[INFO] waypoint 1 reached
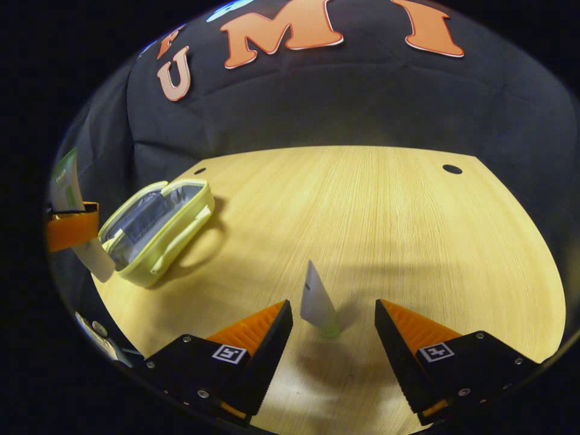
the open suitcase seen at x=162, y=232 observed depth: 28 centimetres
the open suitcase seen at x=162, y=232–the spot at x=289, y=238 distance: 22 centimetres
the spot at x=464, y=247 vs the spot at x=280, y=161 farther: the spot at x=280, y=161
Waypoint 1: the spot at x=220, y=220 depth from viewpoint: 39 centimetres
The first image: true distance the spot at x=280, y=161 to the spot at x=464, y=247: 53 centimetres
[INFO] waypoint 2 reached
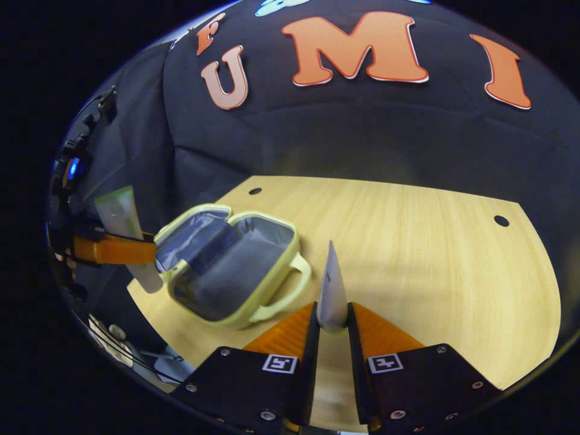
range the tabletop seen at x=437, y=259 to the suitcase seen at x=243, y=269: 42 centimetres
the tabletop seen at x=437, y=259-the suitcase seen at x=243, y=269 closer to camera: the tabletop
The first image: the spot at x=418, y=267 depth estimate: 20 centimetres
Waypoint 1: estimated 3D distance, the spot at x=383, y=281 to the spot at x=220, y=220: 33 centimetres
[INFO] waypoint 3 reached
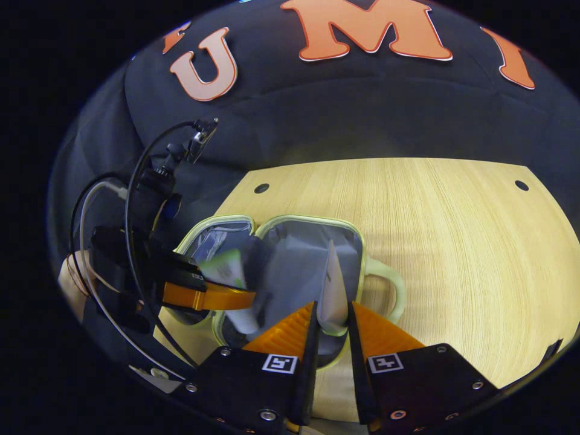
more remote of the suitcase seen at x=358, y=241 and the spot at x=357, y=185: the spot at x=357, y=185
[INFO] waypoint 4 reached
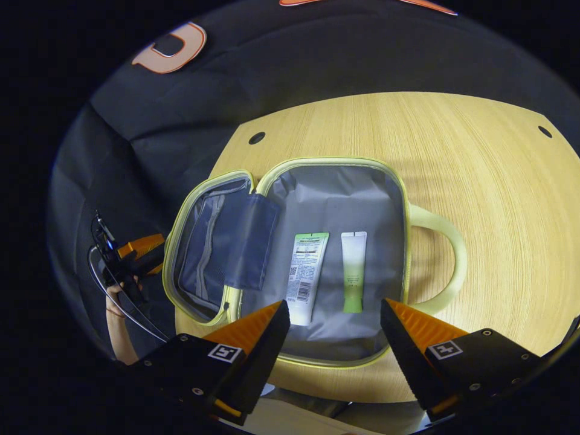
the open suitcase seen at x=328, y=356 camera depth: 19 centimetres
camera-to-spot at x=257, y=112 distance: 55 centimetres
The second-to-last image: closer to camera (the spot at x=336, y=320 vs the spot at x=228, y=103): the spot at x=336, y=320
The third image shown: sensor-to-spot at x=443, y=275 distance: 24 centimetres
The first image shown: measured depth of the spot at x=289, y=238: 30 centimetres
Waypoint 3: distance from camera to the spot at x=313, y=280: 32 centimetres
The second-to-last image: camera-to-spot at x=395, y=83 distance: 31 centimetres
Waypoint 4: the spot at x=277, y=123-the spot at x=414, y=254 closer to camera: the spot at x=414, y=254
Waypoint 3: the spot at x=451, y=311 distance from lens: 19 centimetres
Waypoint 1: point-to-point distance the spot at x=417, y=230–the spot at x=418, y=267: 8 centimetres
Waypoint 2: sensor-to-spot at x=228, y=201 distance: 77 centimetres
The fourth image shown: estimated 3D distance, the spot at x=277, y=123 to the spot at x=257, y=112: 10 centimetres
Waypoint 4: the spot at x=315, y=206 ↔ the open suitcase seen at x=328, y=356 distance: 25 centimetres
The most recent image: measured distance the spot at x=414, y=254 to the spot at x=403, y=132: 28 centimetres
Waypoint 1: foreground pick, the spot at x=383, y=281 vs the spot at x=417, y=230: the spot at x=383, y=281
